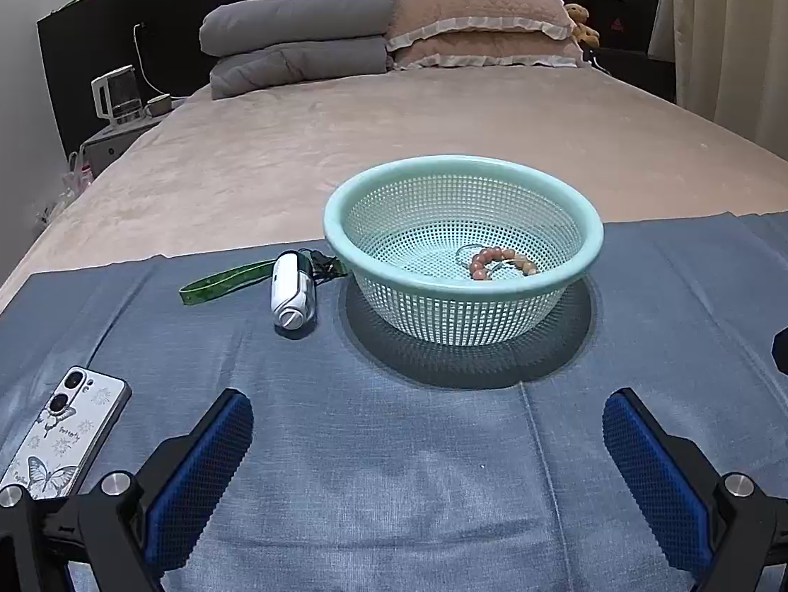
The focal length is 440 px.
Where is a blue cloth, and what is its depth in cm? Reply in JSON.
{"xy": [428, 542], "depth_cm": 19.6}
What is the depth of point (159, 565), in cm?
5.3
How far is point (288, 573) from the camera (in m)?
0.18
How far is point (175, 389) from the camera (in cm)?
28.1
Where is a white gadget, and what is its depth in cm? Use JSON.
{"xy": [294, 292], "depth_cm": 32.5}
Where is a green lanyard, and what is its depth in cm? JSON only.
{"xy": [235, 280], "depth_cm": 37.7}
